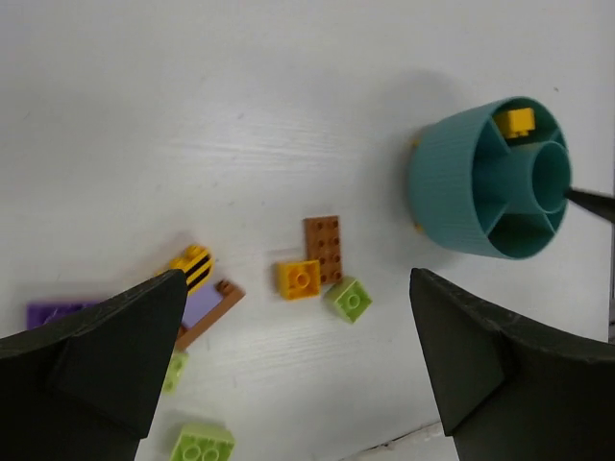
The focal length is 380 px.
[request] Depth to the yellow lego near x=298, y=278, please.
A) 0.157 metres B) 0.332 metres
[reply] B
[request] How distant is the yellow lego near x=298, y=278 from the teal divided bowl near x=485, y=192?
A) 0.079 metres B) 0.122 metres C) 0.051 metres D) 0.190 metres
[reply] D
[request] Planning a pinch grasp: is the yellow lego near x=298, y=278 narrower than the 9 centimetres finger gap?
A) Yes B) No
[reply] A
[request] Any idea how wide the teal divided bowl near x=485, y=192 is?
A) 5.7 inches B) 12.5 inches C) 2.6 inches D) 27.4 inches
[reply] A
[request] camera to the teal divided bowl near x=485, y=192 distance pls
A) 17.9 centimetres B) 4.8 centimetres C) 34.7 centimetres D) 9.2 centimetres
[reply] C
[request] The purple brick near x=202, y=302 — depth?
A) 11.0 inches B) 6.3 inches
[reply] A
